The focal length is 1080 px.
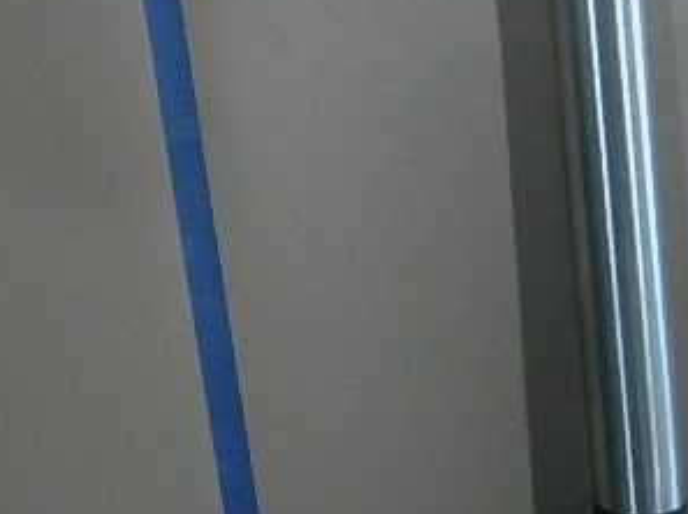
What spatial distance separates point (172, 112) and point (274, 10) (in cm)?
3.9

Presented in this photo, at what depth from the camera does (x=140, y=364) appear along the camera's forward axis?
0.30 m

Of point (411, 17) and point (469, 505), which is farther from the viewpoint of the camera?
point (469, 505)

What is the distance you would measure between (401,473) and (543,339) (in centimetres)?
5.5

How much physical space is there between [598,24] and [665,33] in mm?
30

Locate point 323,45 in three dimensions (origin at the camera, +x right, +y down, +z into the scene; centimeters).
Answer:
(-0.6, -5.7, 28.6)

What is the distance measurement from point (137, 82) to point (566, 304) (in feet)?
0.44

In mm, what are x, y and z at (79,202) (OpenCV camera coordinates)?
(-71, -15, 289)

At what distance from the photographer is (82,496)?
30.7 centimetres

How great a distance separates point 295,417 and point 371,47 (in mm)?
106

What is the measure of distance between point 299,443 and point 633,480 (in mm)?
91

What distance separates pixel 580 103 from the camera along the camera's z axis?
281mm

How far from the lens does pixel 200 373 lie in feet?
0.99

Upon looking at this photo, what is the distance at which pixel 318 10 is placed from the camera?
0.28 m

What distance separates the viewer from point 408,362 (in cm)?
30.7

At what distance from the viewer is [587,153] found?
28.3cm

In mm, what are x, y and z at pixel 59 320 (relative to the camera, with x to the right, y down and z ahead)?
(-78, 17, 295)

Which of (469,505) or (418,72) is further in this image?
(469,505)

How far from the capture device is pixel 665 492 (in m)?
0.30

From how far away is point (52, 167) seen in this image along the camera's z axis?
11.29 inches
